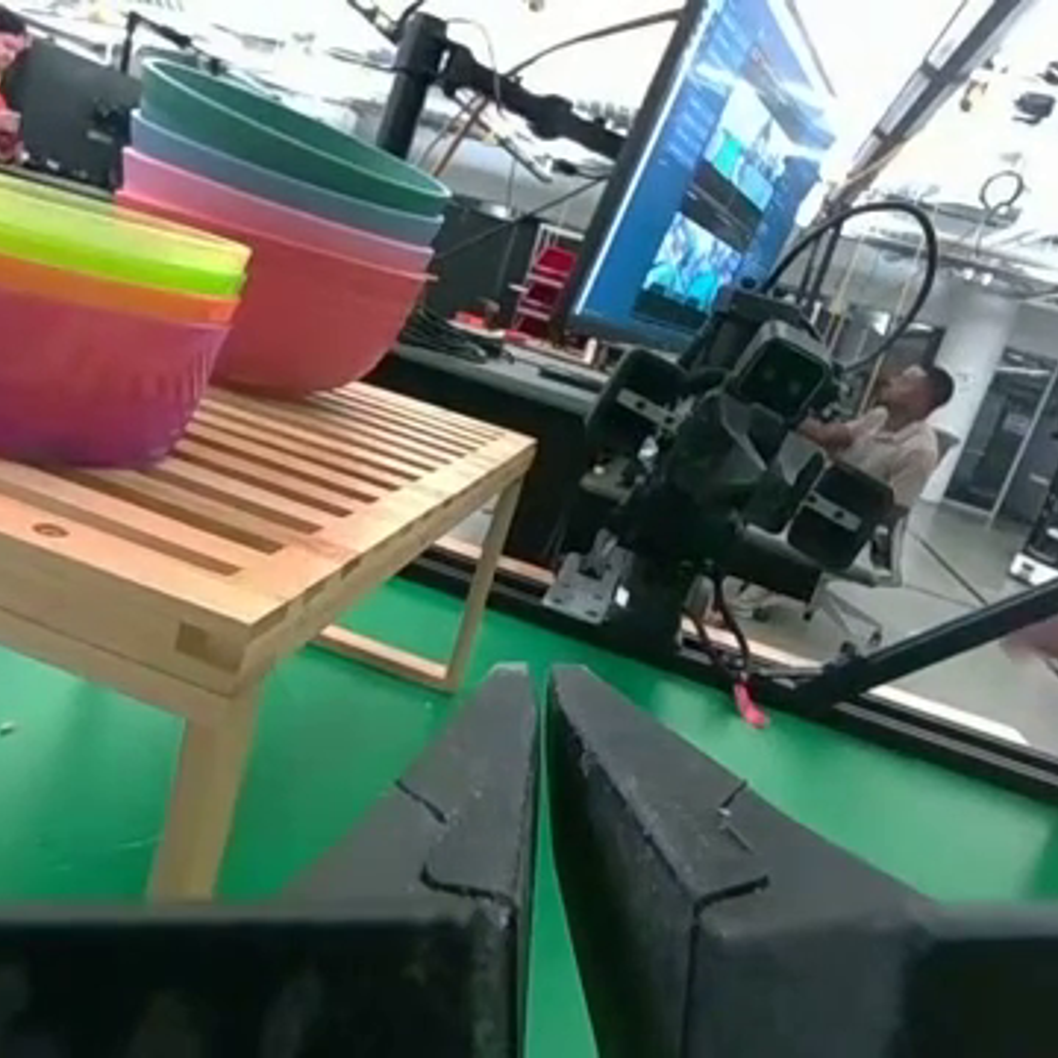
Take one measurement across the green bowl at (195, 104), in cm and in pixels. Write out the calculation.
Physical size ≈ 13.7 cm
Edges: (143, 84), (446, 205)
Apparent size = sqrt((446 - 143)^2 + (205 - 84)^2) = 326 px
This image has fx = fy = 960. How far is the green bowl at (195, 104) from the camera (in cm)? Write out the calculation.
Distance = focal length * physical size / apparent size = 960 * 13.7 / 326 = 40.3 cm
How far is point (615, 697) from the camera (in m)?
0.10
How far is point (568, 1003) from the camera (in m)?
0.37
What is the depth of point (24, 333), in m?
0.24
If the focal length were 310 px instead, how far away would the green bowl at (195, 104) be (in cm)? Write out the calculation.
Distance = focal length * physical size / apparent size = 310 * 13.7 / 326 = 13.0 cm
